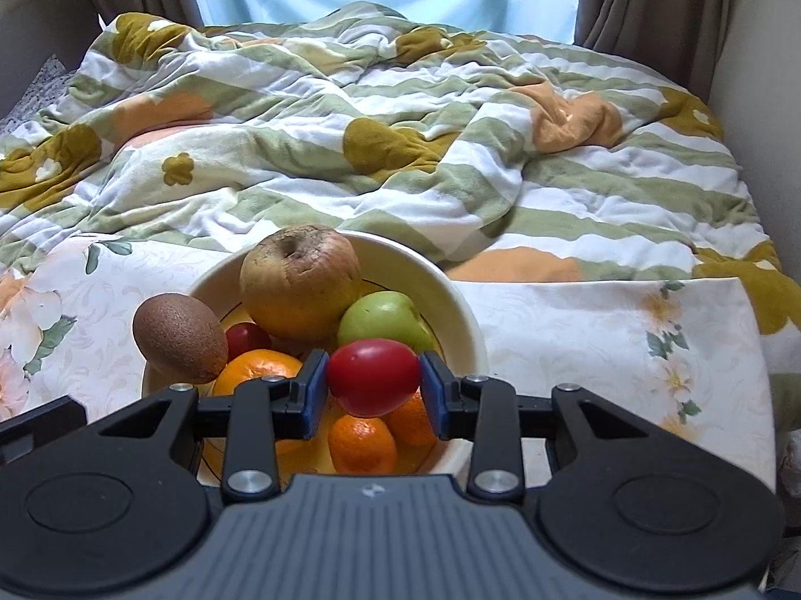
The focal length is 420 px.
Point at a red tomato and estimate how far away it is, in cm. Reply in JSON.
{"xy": [373, 375], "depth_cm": 12.3}
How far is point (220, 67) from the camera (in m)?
0.744
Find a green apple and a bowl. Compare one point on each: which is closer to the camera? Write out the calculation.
Green apple: at (386, 314), depth ≈ 21.0 cm
Bowl: at (392, 266), depth ≈ 26.1 cm
Compare the depths: 21.0 < 26.1
Closer: green apple
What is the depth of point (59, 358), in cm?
26.4
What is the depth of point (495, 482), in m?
0.058
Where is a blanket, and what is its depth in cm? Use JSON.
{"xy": [504, 157], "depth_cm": 58.9}
